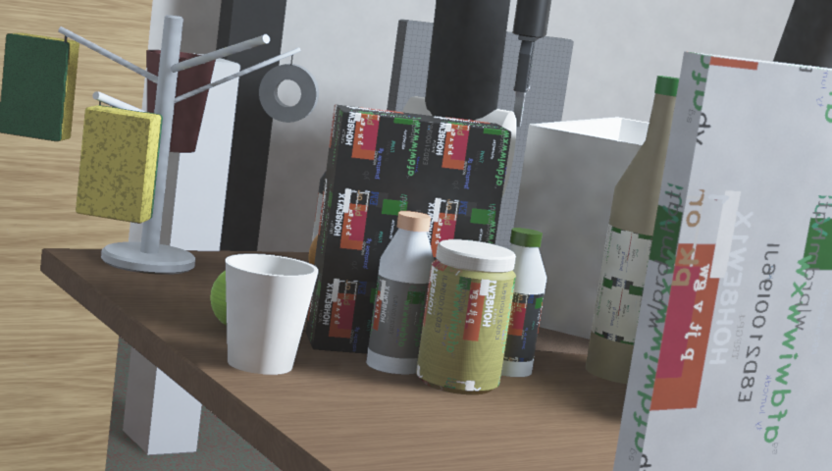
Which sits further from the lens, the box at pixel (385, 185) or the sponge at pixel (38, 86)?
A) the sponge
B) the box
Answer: A) the sponge
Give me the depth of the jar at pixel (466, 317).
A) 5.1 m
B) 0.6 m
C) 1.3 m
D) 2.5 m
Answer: C) 1.3 m
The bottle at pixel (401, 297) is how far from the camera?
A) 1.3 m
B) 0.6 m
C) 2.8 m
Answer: A) 1.3 m
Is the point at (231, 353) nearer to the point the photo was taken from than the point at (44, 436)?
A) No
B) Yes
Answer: B) Yes
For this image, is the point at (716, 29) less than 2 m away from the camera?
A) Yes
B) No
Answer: B) No
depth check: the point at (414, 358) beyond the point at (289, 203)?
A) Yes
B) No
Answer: B) No
